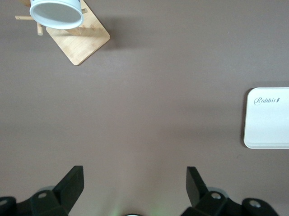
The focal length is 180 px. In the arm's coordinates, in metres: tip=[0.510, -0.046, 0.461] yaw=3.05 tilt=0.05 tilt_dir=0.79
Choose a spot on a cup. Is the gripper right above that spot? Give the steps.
Cup: at (56, 13)
Going straight down, the gripper lands at: (147, 111)
Error right in the image ≈ -0.172 m
Error up in the image ≈ 0.235 m
Image right, in the arm's axes = (cos(yaw), sin(yaw)) = (cos(3.05), sin(3.05)) = (-0.996, 0.091)
Image up, in the arm's axes = (-sin(yaw), cos(yaw)) = (-0.091, -0.996)
Move = error right * image right + error up * image up = -0.172 * (-0.996, 0.091) + 0.235 * (-0.091, -0.996) = (0.150, -0.250) m
New position = tip + move = (0.510, -0.046) + (0.150, -0.250) = (0.660, -0.296) m
Distance to move = sqrt(0.150^2 + (-0.250)^2) = 0.292 m
Lined up (within 0.02 m)? 0.292 >= 0.02, so no
